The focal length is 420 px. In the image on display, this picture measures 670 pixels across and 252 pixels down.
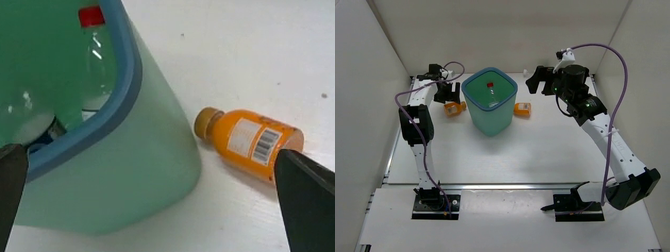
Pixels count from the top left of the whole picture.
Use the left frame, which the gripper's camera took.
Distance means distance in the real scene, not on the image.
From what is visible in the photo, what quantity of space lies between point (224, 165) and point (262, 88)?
10.7 cm

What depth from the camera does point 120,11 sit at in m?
0.289

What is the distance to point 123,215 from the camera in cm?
44.7

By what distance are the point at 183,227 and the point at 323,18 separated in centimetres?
31.5

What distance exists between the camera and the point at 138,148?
0.323m

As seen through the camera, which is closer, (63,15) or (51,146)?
(51,146)

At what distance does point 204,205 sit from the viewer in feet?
1.604

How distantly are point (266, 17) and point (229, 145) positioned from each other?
0.208 metres

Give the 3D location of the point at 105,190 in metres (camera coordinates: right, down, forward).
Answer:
(-0.053, 0.055, 0.358)

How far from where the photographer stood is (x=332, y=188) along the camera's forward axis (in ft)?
0.331

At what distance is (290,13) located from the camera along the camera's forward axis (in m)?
0.544

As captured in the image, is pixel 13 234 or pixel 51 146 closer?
pixel 51 146

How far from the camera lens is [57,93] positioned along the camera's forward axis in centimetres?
50.4

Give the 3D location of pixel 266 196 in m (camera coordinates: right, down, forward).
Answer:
(0.111, 0.079, 0.472)

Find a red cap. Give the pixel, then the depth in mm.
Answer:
(90,16), 405 mm

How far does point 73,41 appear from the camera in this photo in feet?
1.456

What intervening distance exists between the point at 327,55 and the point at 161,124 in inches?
10.83

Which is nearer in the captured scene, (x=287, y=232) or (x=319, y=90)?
(x=287, y=232)
